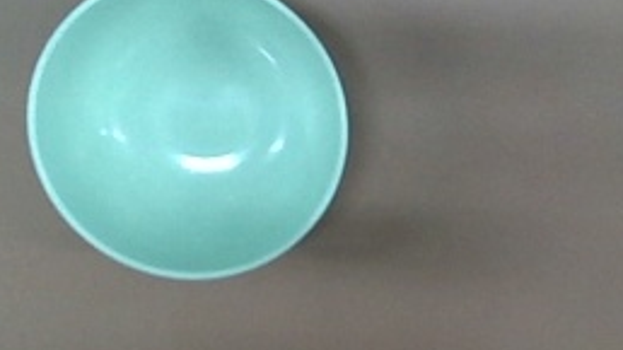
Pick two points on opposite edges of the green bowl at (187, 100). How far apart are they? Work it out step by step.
Actual size ≈ 13.5 cm
Opposite edges: (27, 124), (346, 124)
Apparent size = 346 − 27 = 319 px
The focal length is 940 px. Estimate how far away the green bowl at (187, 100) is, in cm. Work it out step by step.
Depth = focal length × actual size / apparent size = 940 × 13.5 / 319 = 39.8 cm
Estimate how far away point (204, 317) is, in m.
0.48
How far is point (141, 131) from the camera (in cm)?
43.5
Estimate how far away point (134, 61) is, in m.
0.42
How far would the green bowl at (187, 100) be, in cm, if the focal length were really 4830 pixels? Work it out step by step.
Depth = focal length × actual size / apparent size = 4830 × 13.5 / 319 = 204.4 cm
